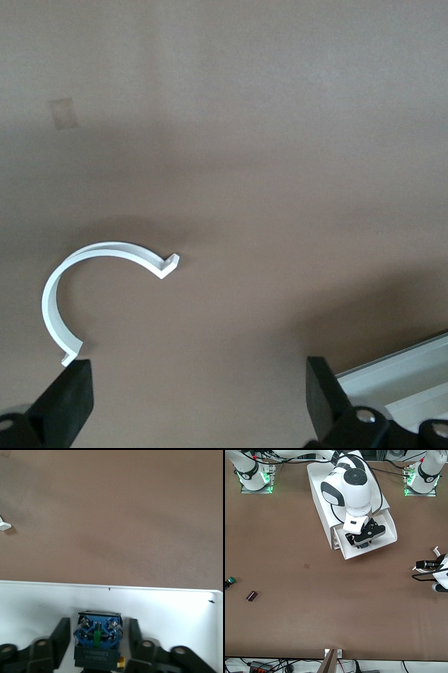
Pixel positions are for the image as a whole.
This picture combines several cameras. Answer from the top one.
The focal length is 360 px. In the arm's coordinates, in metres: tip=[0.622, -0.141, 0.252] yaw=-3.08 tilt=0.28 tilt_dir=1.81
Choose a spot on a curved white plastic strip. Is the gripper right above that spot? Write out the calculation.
Curved white plastic strip: pixel (63, 267)
Spot straight below the gripper: (202, 203)
Error right in the picture ≈ -0.157 m
Error up in the picture ≈ -0.062 m
Picture right, in the arm's axes = (cos(yaw), sin(yaw)) = (cos(-3.08), sin(-3.08)) = (-0.998, -0.062)
Picture up, in the arm's axes = (-sin(yaw), cos(yaw)) = (0.062, -0.998)
Move = error right × picture right + error up × picture up = -0.157 × (-0.998, -0.062) + (-0.062) × (0.062, -0.998) = (0.153, 0.072) m
Goal = tip + move = (0.622, -0.141) + (0.153, 0.072) = (0.775, -0.069) m
Distance to move = √(0.153² + 0.072²) = 0.169 m
Lined up (within 0.02 m)? 0.169 ≥ 0.02, so no
